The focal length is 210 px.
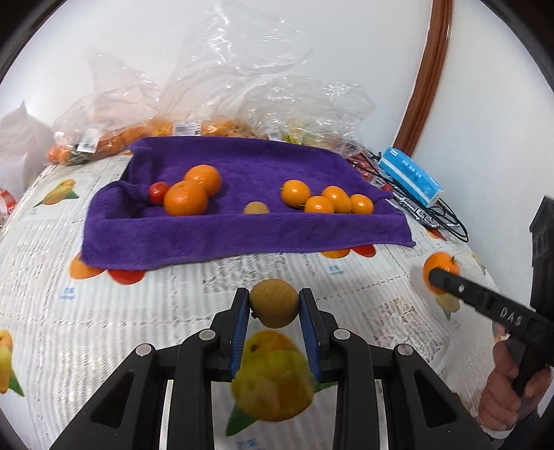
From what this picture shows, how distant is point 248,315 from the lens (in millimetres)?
107

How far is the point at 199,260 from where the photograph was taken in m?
0.166

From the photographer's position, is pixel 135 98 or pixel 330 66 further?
pixel 330 66

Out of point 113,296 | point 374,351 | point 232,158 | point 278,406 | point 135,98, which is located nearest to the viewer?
point 374,351

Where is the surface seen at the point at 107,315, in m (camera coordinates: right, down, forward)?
(-0.118, 0.053, 0.111)

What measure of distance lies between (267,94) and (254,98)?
25mm

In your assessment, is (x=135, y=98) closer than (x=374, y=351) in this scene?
No

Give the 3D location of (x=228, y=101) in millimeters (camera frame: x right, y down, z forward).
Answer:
(-79, -240, 306)

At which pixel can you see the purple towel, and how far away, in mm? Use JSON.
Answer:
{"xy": [242, 235], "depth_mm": 171}

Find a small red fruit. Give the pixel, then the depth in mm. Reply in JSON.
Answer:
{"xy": [158, 191], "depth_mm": 188}

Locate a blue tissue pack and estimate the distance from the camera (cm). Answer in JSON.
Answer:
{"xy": [410, 178], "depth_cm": 38.0}

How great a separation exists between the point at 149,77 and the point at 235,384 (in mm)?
356

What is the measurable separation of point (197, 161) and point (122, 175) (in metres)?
0.132

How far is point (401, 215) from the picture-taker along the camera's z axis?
0.776 ft

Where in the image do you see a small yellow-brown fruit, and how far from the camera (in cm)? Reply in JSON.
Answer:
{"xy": [273, 303], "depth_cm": 10.5}

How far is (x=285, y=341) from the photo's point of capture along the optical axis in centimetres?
13.6

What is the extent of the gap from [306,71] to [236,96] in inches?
9.26

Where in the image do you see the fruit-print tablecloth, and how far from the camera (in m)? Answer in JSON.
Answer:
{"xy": [172, 311], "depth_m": 0.131}

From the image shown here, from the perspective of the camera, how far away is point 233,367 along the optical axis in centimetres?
6.7

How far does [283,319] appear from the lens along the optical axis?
4.23 inches

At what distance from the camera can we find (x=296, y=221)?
0.595 ft

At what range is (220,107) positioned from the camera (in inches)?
12.23
